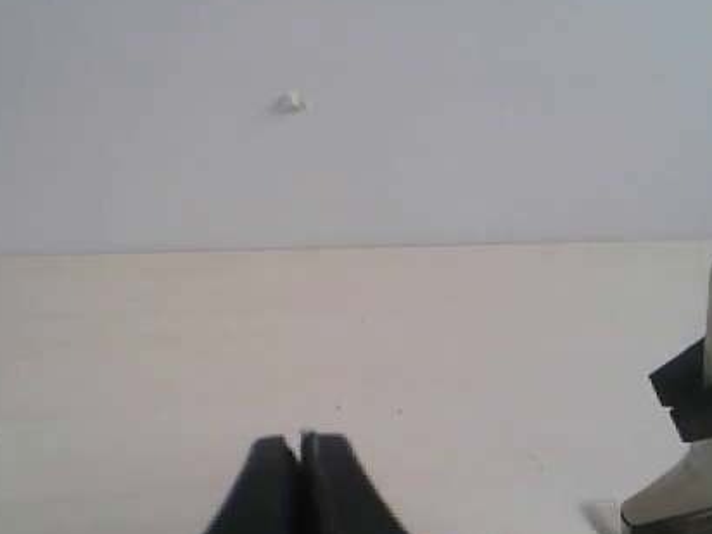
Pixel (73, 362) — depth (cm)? 53.2
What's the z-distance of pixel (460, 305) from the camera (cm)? 65.6
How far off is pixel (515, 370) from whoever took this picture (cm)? 58.0
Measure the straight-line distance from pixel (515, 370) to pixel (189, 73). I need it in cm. 31.5
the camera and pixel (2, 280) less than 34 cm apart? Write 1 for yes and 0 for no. 0
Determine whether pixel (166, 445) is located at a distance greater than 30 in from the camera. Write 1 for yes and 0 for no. 0
